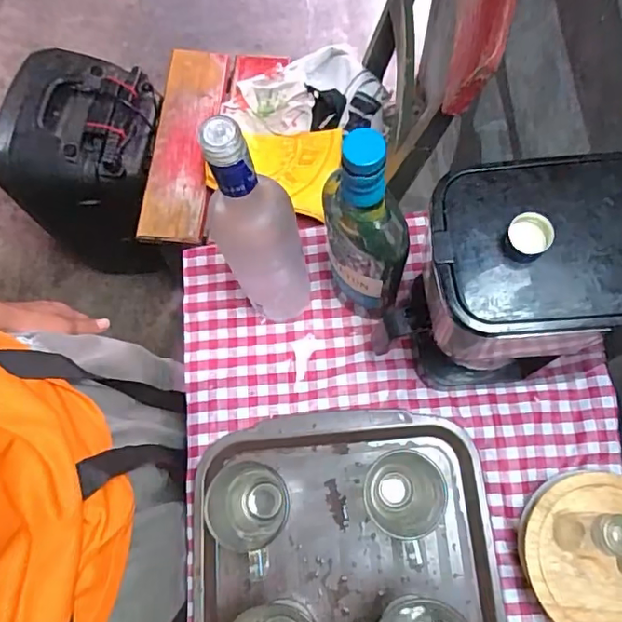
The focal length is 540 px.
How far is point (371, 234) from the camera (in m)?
0.469
